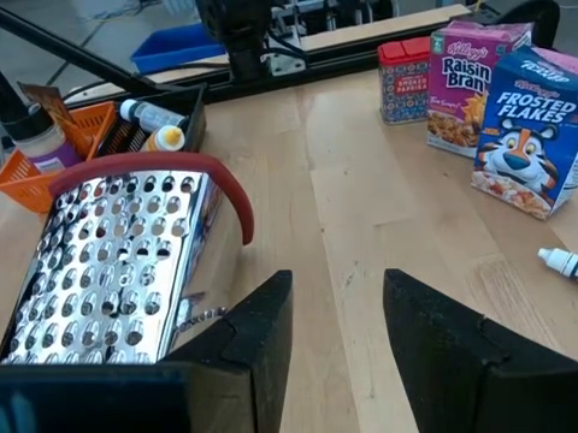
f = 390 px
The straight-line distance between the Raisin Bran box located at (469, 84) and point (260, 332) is 35.8 cm.
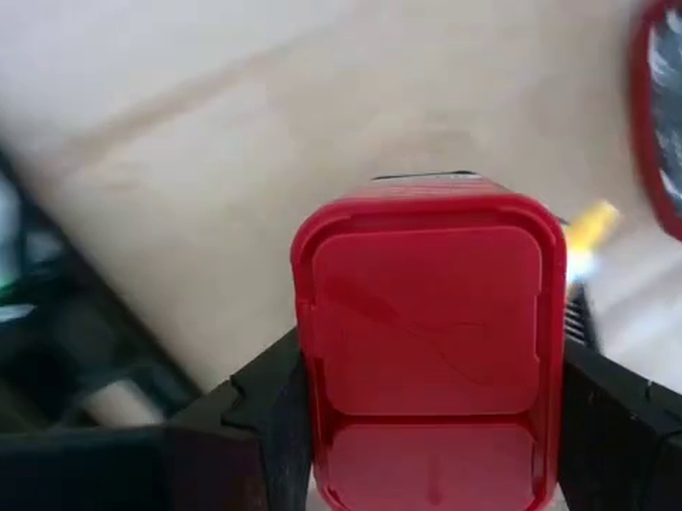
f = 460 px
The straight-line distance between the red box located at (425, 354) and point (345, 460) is 2.6 cm.
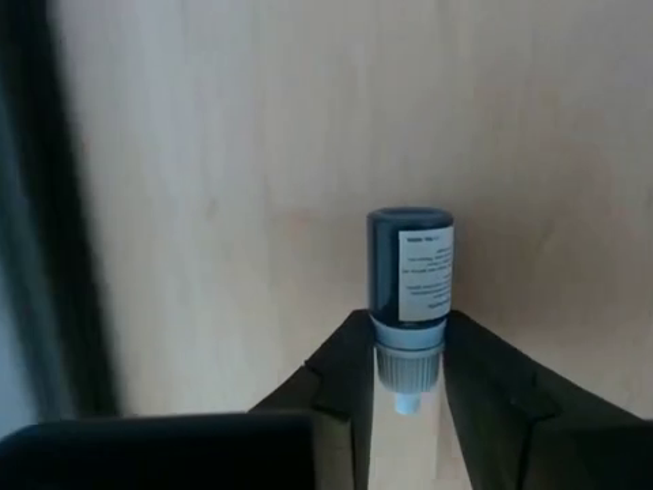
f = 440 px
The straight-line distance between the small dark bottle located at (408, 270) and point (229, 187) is 5.6 cm.
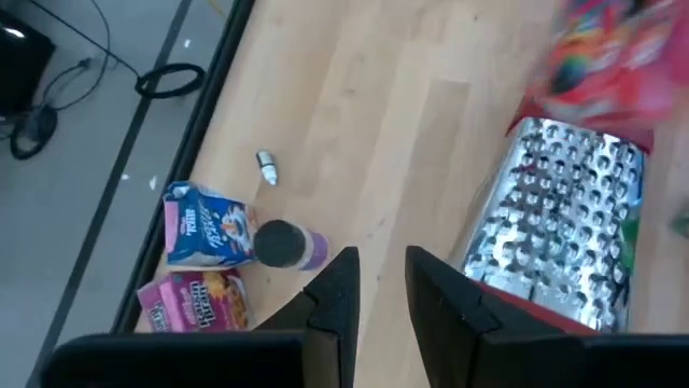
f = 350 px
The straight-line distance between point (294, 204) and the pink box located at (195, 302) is 16.2 cm.
